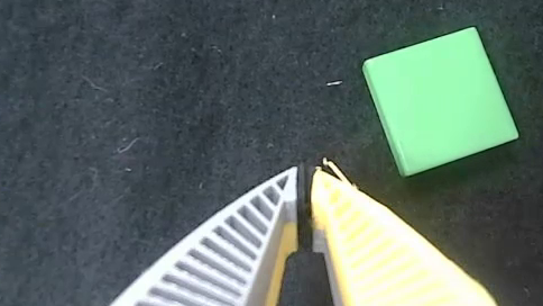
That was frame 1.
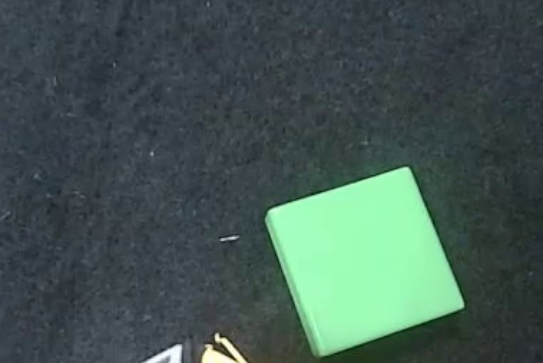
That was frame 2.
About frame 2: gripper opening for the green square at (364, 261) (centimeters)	4
